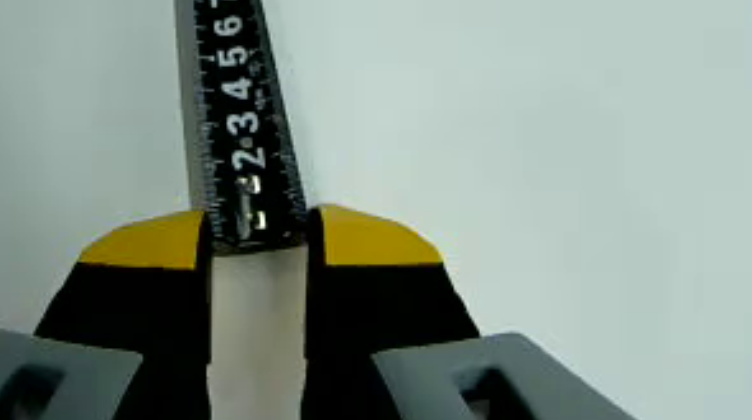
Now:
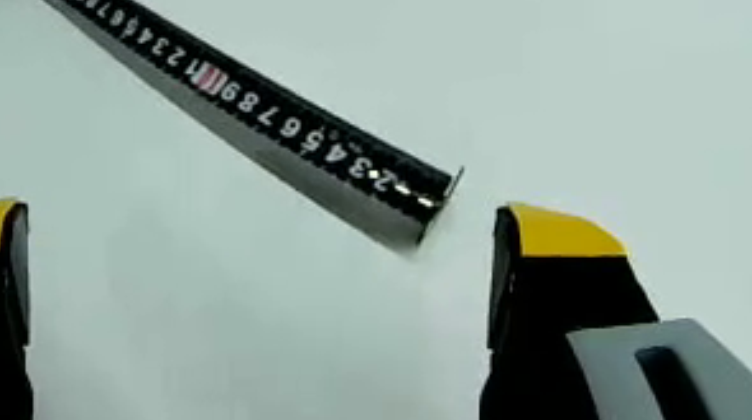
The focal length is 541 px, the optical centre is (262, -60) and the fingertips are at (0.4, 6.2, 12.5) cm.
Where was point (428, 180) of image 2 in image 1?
[286, 202]
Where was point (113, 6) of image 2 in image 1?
out of view
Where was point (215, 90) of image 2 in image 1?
out of view
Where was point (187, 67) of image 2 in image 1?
out of view
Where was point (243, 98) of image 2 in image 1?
out of view
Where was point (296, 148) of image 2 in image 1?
[208, 52]
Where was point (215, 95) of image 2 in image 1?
out of view
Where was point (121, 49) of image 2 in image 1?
out of view
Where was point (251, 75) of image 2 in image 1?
out of view
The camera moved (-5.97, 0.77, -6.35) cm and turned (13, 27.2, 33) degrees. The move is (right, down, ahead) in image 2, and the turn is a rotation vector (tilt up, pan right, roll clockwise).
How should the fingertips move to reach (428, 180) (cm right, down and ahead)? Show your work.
Same point in image 1: (286, 202)
Lens distortion: large, but it has little effect on this depth
Corrected for the turn = (286, 202) rotated by (-13, -27.2, -33) degrees = (226, 390)
Parallax in y = 390 - 180 = 210 px
Pixels from centre = 390 - (-60) = 450 px
Depth = (focal length × move down - pixels from centre × move ahead) / parallax = (541 × 0.77 - 450 × (-6.35)) / 210 = (416.57 - (-2857.5)) / 210 = 3274.07 / 210 = 15.6 cm
Right of the camera ≈ 5.3 cm
Down from the camera ≈ 7.7 cm
Offset = (right, down, depth) - fingertips = (5.3, 7.7, 15.6) - (0.4, 6.2, 12.5) = (4.9, 1.5, 3.1) cm
Between the fingers? no
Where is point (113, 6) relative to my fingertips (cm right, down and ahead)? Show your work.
Same point in image 1: out of view, so can't triangulate
Depth ≈ 24.6 cm
Right of the camera ≈ -7.0 cm
Down from the camera ≈ 3.1 cm
Offset = (right, down, depth) - fingertips = (-7.0, 3.1, 24.6) - (0.4, 6.2, 12.5) = (-7.4, -3.1, 12.1) cm
Between the fingers? no
